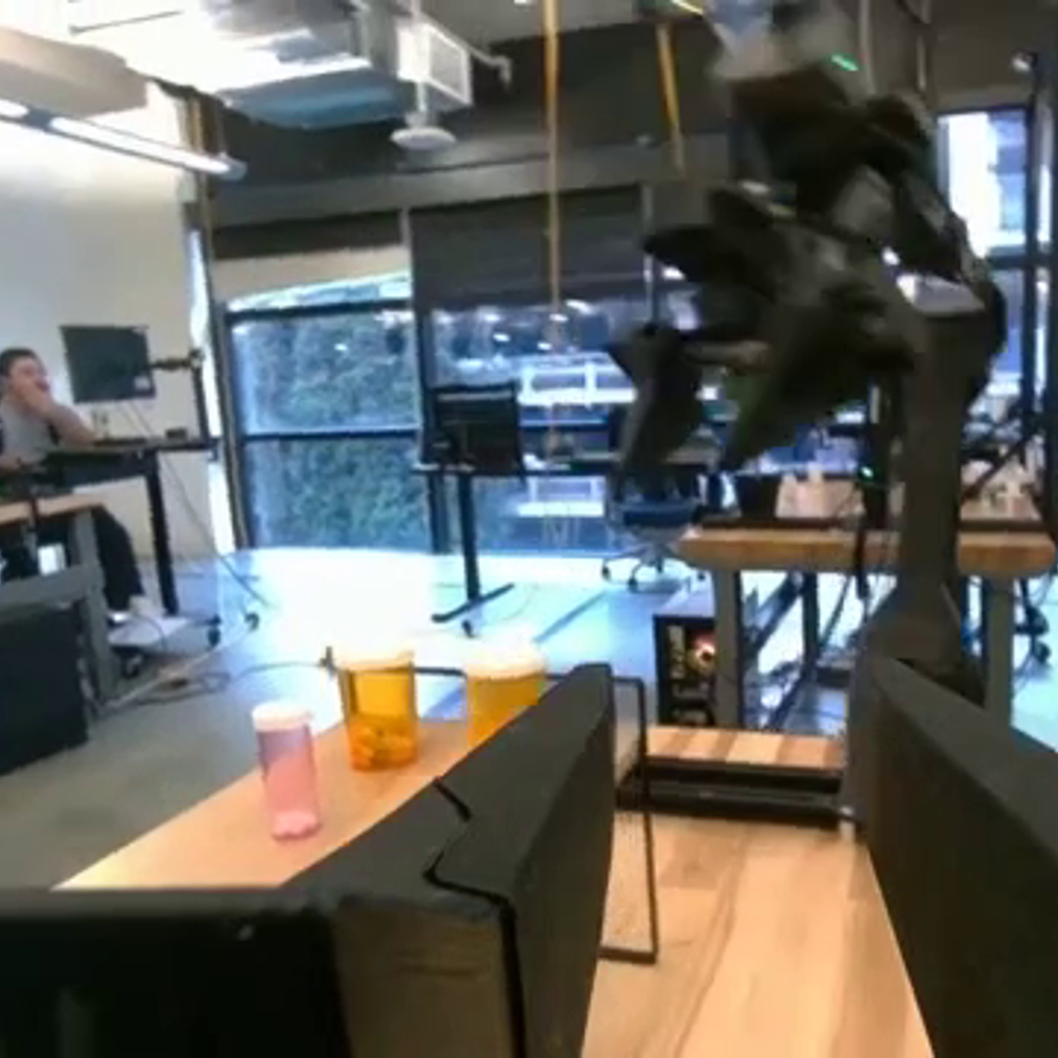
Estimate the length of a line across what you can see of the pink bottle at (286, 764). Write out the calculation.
Actual span ≈ 6.5 cm
Opposite edges: (278, 702), (297, 836)
Span in the image = √((297 - 278)² + (836 - 702)²) = 135 px
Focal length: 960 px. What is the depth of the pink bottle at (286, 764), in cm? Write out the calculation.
Depth = focal length × actual span / span in the image = 960 × 6.5 / 135 = 46.2 cm
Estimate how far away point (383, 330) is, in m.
4.903
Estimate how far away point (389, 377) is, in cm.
493.0
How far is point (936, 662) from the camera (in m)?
0.682
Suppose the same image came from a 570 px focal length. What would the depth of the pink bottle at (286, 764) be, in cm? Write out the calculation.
Depth = focal length × actual span / span in the image = 570 × 6.5 / 135 = 27.4 cm
